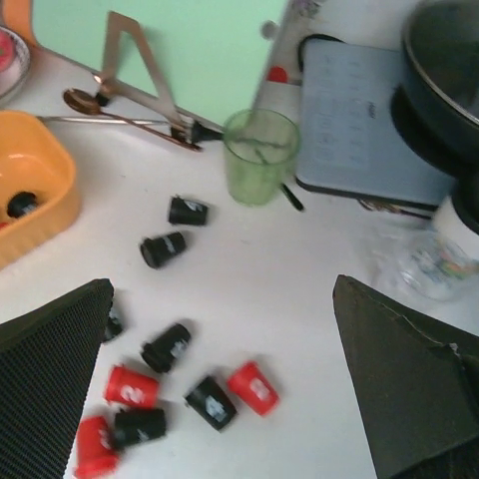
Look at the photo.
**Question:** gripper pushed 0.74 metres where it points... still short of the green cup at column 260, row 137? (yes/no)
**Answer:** no

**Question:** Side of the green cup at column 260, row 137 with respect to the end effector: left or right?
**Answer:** right

